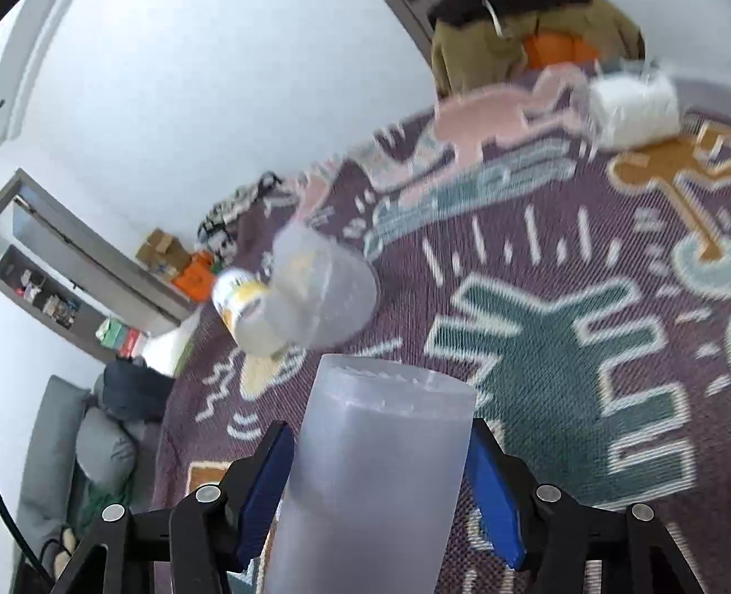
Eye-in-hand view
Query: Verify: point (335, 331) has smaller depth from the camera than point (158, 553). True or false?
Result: false
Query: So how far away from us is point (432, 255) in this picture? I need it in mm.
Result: 286
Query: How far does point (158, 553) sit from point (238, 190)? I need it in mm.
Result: 1996
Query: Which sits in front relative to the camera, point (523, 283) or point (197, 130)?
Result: point (523, 283)
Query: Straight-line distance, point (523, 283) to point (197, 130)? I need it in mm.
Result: 1983
